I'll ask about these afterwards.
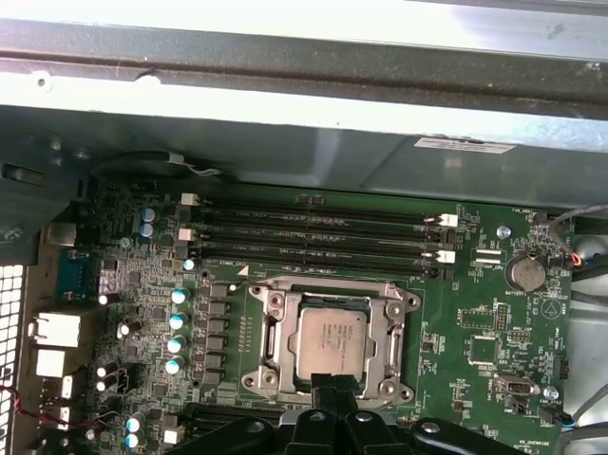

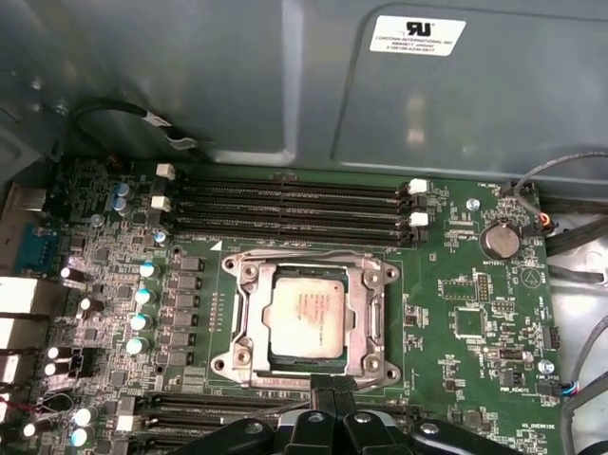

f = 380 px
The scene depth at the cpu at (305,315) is 20.5 centimetres.
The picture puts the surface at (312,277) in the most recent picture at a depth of 21.5 centimetres.
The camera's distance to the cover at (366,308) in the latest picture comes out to 20.8 centimetres.
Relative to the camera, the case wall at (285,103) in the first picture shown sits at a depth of 8.0 centimetres.
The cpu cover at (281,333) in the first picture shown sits 21.9 centimetres from the camera.
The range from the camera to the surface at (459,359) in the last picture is 20.9 centimetres.
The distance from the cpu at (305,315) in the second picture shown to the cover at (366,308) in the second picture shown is 3.4 centimetres.
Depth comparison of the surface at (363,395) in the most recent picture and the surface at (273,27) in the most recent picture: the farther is the surface at (363,395) in the most recent picture.
